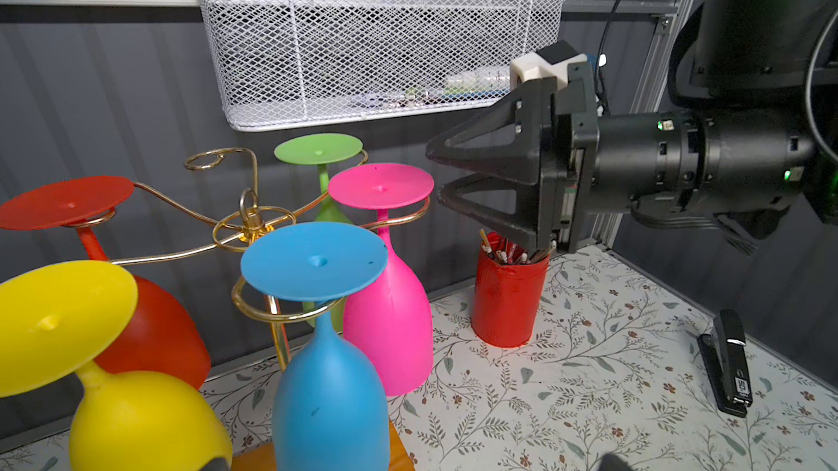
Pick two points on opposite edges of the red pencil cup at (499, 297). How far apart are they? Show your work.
True span: about 9.7 cm
Opposite edges: (475, 294), (538, 302)
Span in pixels = sqrt((538 - 475)^2 + (302 - 294)^2) = 64 px
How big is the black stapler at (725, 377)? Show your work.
True span: about 14.3 cm
Opposite edges: (718, 313), (730, 413)
Span in pixels = sqrt((730 - 718)^2 + (413 - 313)^2) = 101 px
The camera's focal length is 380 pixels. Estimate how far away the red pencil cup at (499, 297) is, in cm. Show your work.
Depth = focal length * true span / span in pixels = 380 * 9.7 / 64 = 57.6 cm
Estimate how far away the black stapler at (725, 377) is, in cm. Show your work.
Depth = focal length * true span / span in pixels = 380 * 14.3 / 101 = 53.8 cm
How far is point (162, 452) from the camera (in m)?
0.227
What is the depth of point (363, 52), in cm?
38.6
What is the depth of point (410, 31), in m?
0.408
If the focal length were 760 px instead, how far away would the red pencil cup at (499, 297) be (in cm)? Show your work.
Depth = focal length * true span / span in pixels = 760 * 9.7 / 64 = 115.2 cm
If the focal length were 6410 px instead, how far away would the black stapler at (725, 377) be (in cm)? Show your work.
Depth = focal length * true span / span in pixels = 6410 * 14.3 / 101 = 907.6 cm
